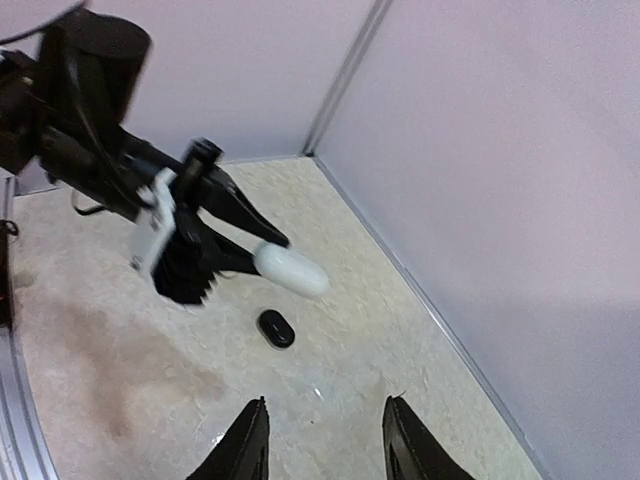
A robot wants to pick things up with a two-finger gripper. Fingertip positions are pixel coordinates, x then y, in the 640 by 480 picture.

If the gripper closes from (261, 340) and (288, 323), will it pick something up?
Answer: Yes

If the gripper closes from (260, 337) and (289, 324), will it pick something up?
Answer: Yes

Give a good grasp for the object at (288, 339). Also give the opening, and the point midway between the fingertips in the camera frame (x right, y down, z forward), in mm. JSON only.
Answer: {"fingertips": [[258, 342], [293, 323]], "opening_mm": 72, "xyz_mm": [-70, 146, 513]}

